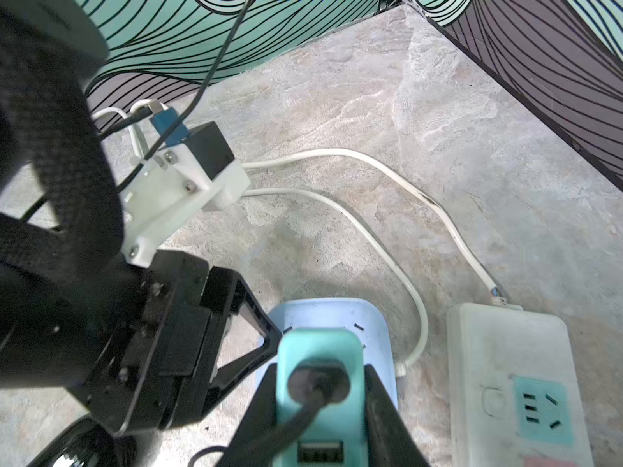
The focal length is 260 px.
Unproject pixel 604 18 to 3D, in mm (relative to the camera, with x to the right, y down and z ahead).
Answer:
(288, -197, 251)

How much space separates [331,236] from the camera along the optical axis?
0.245 m

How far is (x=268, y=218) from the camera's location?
25.1cm

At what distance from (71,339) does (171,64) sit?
359 millimetres

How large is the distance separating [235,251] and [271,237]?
3.5cm

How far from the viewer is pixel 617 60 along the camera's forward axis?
0.255m

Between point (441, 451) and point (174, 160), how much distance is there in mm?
251

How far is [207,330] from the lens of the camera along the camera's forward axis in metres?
0.116

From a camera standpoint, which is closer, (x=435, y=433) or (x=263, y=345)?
(x=263, y=345)

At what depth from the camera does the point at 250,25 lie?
35.5 centimetres

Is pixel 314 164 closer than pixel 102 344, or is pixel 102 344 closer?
pixel 102 344

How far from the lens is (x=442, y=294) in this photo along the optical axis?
228 mm

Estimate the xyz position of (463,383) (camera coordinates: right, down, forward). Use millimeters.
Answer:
(105, 97, 181)

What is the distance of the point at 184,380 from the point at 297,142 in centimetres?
24.7

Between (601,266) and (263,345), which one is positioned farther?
(601,266)

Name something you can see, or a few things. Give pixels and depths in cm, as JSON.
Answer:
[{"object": "teal charger plug", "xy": [317, 346], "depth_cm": 7.2}]

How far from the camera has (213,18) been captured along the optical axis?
33.1cm

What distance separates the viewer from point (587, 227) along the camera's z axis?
0.842 feet
